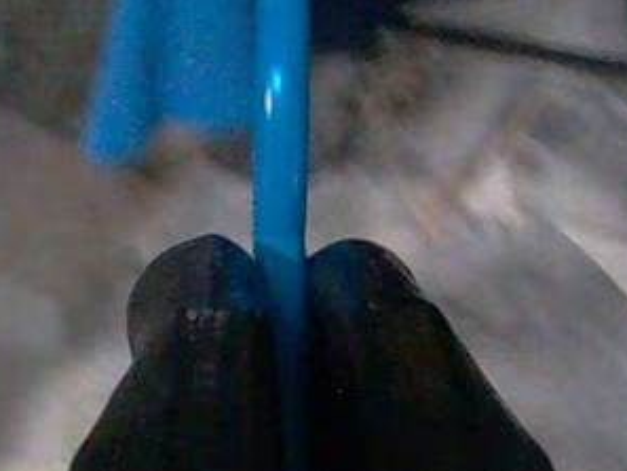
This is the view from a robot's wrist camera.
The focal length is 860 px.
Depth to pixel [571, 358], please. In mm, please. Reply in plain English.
892 millimetres from the camera.

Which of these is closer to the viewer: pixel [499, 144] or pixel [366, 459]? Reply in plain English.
Pixel [366, 459] is nearer the lens.

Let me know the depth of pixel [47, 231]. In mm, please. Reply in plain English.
Somewhere near 961 millimetres.

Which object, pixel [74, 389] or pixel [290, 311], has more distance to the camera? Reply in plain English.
Pixel [74, 389] is more distant.

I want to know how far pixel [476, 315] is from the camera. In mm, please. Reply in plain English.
Maybe 919 millimetres.

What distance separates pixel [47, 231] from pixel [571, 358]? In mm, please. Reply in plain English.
That's roughly 580 millimetres.

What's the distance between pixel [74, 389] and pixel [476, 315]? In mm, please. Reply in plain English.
420 millimetres

